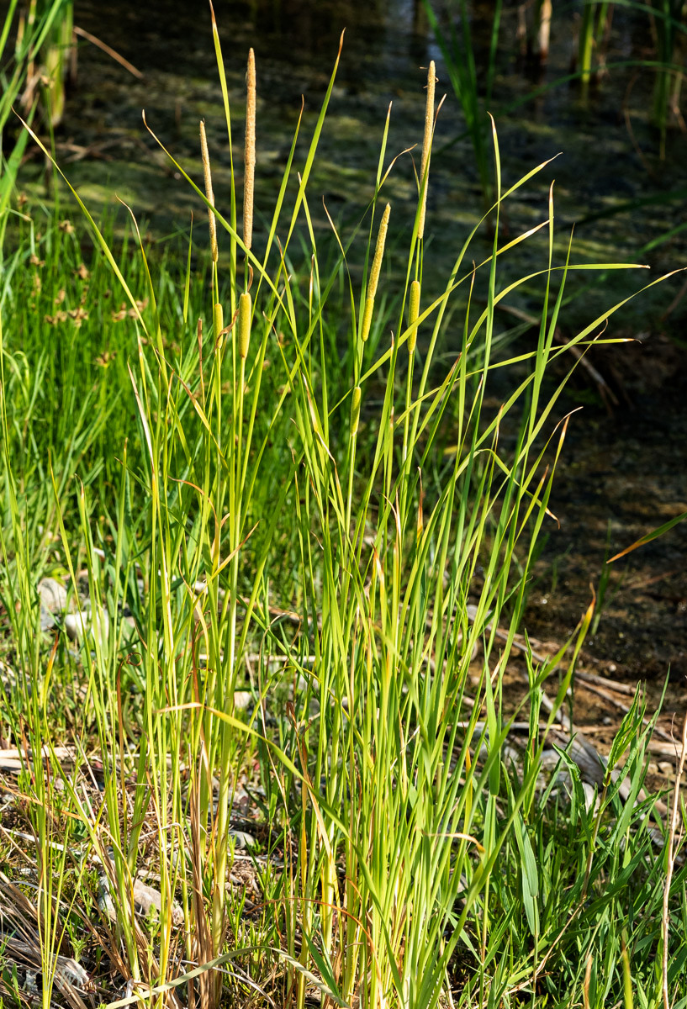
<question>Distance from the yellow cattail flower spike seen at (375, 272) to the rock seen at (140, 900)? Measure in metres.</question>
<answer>0.76 metres</answer>
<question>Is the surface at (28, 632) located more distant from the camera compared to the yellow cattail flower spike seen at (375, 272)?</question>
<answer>Yes</answer>
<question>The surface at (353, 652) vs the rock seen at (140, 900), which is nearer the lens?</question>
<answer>The surface at (353, 652)</answer>
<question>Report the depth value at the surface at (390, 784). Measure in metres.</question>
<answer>1.21 metres</answer>
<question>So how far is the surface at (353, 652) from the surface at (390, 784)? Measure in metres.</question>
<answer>0.11 metres</answer>
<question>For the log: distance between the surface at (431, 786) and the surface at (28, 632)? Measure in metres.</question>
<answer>0.44 metres</answer>
